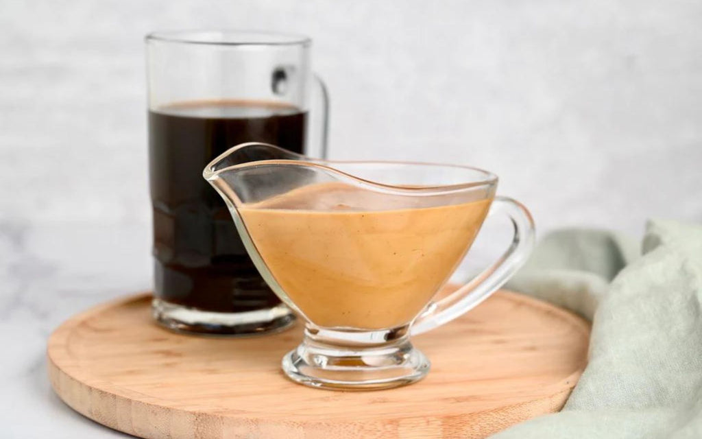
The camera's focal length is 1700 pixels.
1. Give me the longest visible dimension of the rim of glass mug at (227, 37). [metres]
0.092 metres
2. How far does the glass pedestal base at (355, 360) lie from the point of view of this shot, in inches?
32.6 inches
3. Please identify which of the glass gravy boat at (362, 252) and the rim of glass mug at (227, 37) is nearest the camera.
the glass gravy boat
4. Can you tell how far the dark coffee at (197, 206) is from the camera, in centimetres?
90.8 centimetres
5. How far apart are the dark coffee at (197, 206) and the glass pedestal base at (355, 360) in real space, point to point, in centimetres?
13.9 centimetres
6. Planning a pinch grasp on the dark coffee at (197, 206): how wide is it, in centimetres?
8.4 centimetres
